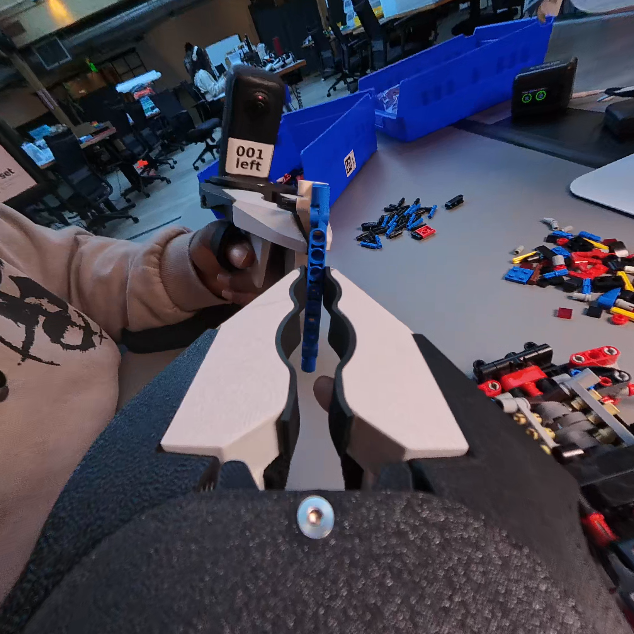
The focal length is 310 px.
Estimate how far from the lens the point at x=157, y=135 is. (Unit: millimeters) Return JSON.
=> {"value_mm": 4288}
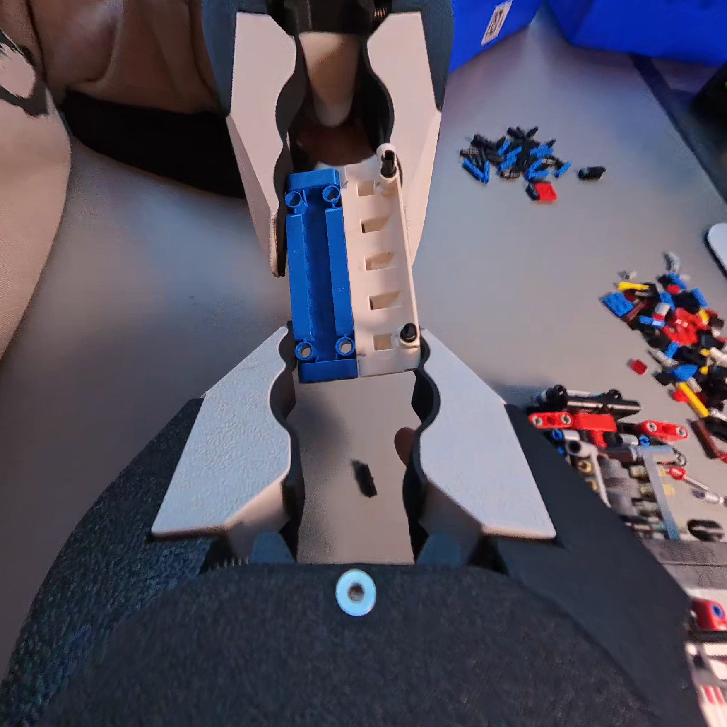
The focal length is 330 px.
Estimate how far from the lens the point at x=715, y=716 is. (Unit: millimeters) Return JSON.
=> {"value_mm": 95}
